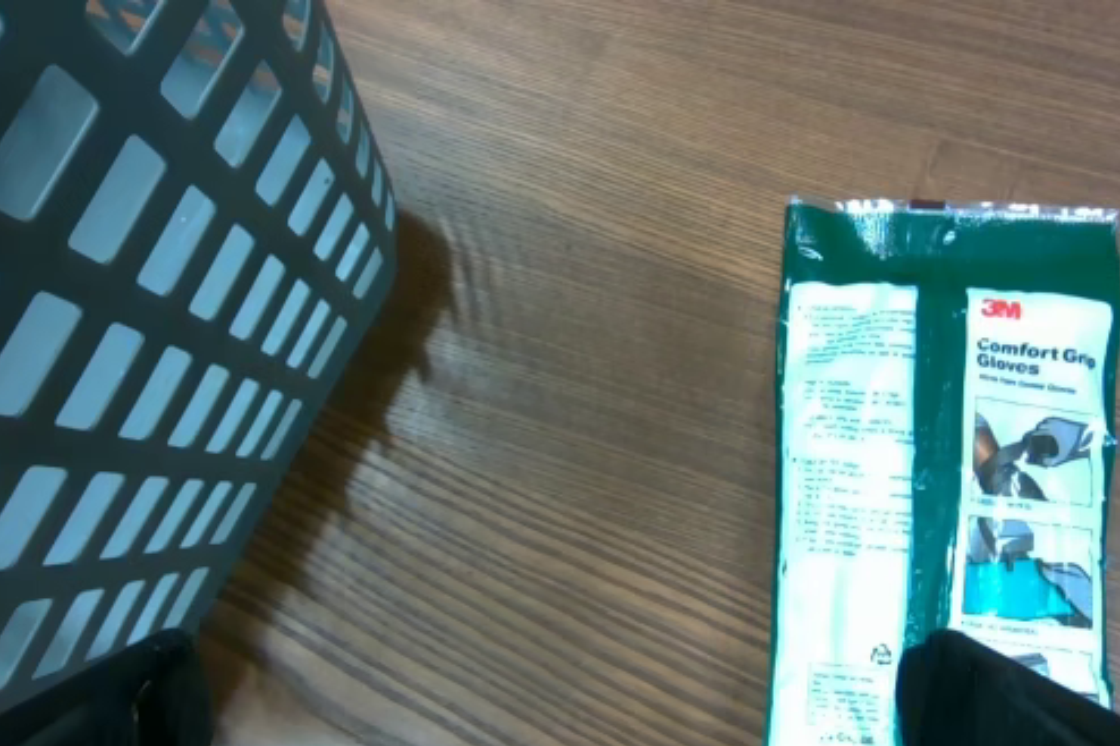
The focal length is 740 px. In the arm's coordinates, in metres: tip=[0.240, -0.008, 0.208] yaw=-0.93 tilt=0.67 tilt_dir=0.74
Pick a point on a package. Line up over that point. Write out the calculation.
Package: at (948, 302)
Going straight down, the gripper lands at: (603, 600)
Error right in the image ≈ 0.146 m
Error up in the image ≈ 0.122 m
Image right, in the arm's axes = (cos(yaw), sin(yaw)) = (cos(-0.93), sin(-0.93)) = (0.598, -0.802)
Image up, in the arm's axes = (-sin(yaw), cos(yaw)) = (0.802, 0.598)
Move = error right · image right + error up · image up = 0.146 · (0.598, -0.802) + 0.122 · (0.802, 0.598) = (0.185, -0.044) m
New position = tip + move = (0.240, -0.008) + (0.185, -0.044) = (0.425, -0.052) m
Distance to move = √(0.185² + (-0.044)²) = 0.190 m
Lined up before moving (within 0.02 m)? 0.190 ≥ 0.02, so no
